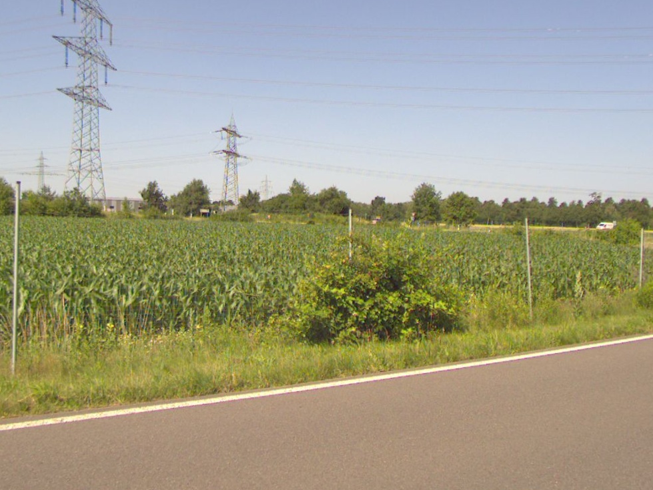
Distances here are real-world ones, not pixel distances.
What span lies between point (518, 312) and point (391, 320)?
3561 millimetres

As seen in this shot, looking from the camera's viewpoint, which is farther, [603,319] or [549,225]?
[549,225]

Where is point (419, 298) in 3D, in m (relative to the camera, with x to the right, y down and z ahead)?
(1.26, 0.72, 9.61)

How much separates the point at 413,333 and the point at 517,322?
2.73 meters

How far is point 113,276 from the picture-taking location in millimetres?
12622

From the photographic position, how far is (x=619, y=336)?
11.4 m

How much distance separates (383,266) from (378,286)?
31 cm

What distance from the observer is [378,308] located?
9.97 meters

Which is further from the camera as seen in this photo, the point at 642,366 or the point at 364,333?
the point at 364,333

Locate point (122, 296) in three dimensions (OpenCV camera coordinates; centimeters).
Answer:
(-349, 86, 1086)

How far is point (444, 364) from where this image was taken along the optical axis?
814 cm

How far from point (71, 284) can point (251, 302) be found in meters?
3.44

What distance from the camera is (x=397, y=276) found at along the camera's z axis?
10366mm

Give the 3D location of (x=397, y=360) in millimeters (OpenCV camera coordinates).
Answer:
(810, 1328, 8154)

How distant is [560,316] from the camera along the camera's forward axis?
43.9ft

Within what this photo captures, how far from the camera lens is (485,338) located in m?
9.68

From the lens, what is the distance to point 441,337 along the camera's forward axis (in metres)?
9.94

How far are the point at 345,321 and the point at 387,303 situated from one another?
2.08ft

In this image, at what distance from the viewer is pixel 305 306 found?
29.6ft

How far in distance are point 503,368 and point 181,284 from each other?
6972mm

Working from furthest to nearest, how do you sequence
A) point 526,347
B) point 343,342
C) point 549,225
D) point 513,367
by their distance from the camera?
point 549,225 > point 526,347 > point 343,342 > point 513,367

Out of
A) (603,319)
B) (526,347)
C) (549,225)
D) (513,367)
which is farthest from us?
(549,225)

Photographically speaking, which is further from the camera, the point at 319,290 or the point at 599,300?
the point at 599,300
